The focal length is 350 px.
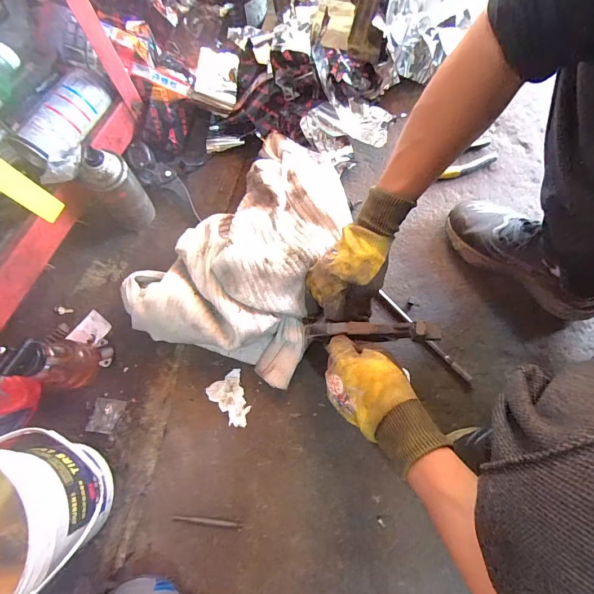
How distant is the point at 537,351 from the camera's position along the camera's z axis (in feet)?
1.823

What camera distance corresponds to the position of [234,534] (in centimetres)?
48.4

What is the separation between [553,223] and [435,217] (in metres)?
0.189

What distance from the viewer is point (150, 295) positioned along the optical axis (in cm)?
50.2

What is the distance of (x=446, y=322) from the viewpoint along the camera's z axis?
567 mm

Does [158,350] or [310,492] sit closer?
[310,492]

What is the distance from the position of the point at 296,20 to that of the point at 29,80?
0.448 metres

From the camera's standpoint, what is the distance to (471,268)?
598 millimetres

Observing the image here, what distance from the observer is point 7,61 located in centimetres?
50.6

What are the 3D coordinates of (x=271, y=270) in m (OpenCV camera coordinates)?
(-0.034, -0.035, 0.475)

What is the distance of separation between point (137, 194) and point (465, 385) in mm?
582

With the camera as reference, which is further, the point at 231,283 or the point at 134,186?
the point at 134,186

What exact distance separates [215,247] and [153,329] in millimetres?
154

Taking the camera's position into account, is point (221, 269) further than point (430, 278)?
No

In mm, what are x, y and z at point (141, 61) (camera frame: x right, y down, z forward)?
(-248, -376, 566)

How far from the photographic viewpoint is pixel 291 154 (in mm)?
581

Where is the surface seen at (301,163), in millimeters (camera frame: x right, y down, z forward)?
(8, -223, 592)

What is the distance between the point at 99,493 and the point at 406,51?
84.0cm

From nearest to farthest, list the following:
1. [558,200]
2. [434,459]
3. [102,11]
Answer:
[434,459] → [558,200] → [102,11]

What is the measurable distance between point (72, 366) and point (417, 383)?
0.515 m

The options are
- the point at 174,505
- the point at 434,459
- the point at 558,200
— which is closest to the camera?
the point at 434,459

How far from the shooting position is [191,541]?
18.93 inches

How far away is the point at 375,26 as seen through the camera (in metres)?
0.687
